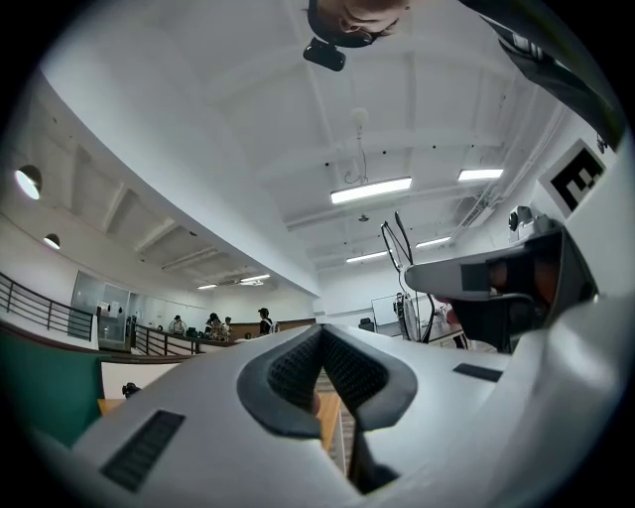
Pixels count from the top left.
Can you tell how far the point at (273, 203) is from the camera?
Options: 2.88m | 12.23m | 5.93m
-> 2.88m
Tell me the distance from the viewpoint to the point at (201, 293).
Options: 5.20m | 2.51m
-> 5.20m
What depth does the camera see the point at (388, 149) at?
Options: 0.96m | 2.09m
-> 2.09m
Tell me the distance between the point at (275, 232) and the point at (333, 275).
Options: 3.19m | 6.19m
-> 3.19m
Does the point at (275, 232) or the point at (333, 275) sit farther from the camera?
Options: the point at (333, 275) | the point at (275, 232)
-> the point at (333, 275)
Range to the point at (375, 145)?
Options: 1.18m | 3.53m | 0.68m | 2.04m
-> 2.04m
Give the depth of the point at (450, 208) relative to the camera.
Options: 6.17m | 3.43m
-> 3.43m
